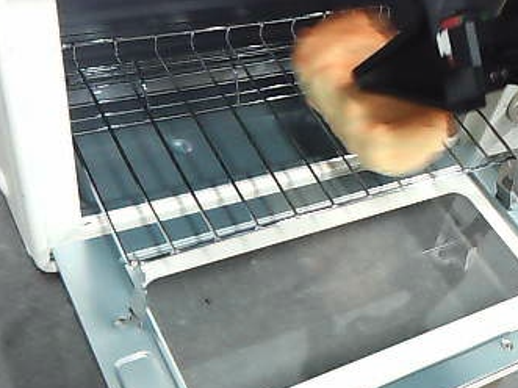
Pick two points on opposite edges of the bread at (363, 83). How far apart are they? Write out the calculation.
True size ≈ 10.7 cm
Edge pixels: (321, 19), (420, 169)
Size in the image = √((420 - 321)² + (169 - 19)²) = 180 px
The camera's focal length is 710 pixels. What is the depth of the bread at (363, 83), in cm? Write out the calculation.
Distance from the camera = focal length · true size / size in the image = 710 · 10.7 / 180 = 42.2 cm
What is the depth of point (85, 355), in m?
0.39
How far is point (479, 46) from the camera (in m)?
0.35
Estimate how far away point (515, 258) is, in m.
0.51
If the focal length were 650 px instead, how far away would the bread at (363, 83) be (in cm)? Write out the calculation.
Distance from the camera = focal length · true size / size in the image = 650 · 10.7 / 180 = 38.6 cm
